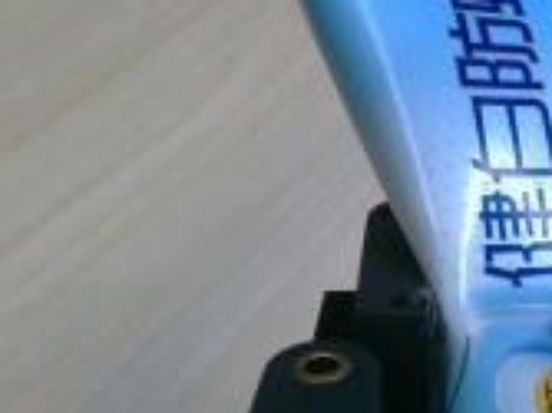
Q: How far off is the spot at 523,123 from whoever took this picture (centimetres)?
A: ~8.3 centimetres
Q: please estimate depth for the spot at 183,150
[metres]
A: ~0.283 metres
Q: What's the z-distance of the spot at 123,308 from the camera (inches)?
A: ~9.7 inches
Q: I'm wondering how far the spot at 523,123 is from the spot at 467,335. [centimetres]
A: ~2.6 centimetres
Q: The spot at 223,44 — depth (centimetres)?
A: ~31.7 centimetres
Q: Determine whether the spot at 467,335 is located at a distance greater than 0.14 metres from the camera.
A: nope
